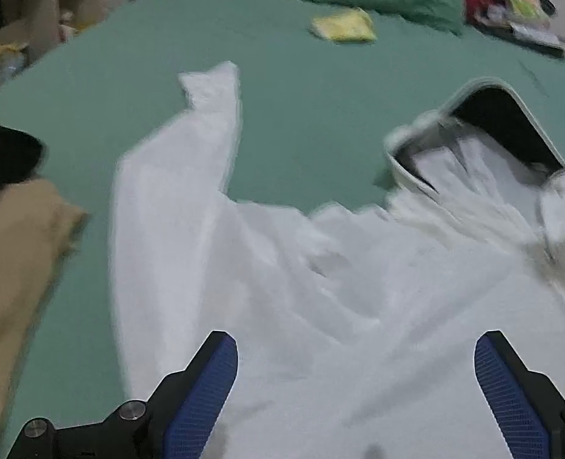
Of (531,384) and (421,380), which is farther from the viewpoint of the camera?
(421,380)

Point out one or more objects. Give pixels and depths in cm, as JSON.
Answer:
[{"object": "bed", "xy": [312, 105], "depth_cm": 43.3}, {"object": "hood", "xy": [487, 130], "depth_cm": 34.2}, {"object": "white hooded jacket", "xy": [337, 323], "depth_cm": 21.9}, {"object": "small yellow packet", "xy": [343, 25], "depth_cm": 63.8}]

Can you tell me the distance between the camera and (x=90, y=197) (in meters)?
0.298

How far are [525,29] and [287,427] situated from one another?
1307 mm

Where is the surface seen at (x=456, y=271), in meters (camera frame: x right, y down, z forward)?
(0.126, 0.031, 0.250)

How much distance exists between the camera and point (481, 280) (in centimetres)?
24.6

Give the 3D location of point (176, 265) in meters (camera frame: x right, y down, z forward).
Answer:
(-0.072, 0.024, 0.246)

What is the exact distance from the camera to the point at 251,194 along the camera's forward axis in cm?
31.0

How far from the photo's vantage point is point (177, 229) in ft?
0.875

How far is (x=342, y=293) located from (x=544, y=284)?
0.170m

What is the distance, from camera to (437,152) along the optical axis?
325 mm

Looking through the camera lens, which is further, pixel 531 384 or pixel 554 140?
pixel 554 140

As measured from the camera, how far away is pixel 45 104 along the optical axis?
0.421 m

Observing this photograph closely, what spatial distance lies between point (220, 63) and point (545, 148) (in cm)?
44.4

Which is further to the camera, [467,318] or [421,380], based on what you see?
[467,318]

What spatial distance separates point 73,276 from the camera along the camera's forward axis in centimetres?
24.1

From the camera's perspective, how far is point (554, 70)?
77.4 cm

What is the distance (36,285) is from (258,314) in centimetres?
16.0
